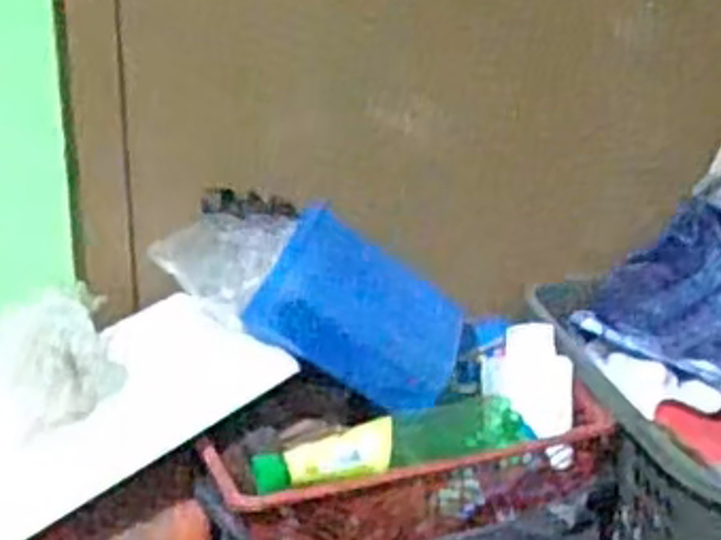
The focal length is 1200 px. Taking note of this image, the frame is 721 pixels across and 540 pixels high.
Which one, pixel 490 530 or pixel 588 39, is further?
pixel 588 39

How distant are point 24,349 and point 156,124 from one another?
267mm

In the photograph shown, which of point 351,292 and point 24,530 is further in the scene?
point 351,292

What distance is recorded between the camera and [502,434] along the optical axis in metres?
0.997

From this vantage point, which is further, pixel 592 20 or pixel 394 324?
pixel 592 20

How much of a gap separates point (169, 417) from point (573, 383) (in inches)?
13.65

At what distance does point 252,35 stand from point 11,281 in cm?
29.9

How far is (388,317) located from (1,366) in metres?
0.308

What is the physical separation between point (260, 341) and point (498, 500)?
23.8 centimetres

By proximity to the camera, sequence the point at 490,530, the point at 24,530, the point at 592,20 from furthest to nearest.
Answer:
1. the point at 592,20
2. the point at 490,530
3. the point at 24,530

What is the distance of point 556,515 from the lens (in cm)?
98.2

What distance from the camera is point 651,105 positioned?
124.1cm

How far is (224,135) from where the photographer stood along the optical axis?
1.091 m

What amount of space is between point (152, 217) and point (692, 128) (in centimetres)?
57.6

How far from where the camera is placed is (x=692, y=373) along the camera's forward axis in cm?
104.9

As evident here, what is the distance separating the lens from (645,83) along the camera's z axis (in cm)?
123.1

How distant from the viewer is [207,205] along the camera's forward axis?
1060 mm

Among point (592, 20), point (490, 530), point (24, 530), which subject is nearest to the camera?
point (24, 530)

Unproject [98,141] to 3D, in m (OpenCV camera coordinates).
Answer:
(-0.221, -0.109, 1.032)

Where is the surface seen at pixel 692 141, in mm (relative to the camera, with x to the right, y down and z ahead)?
(352, -137, 1258)

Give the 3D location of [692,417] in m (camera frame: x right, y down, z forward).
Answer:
(0.289, 0.129, 1.025)

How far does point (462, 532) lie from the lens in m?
0.972

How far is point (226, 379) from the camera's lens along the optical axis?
3.233ft
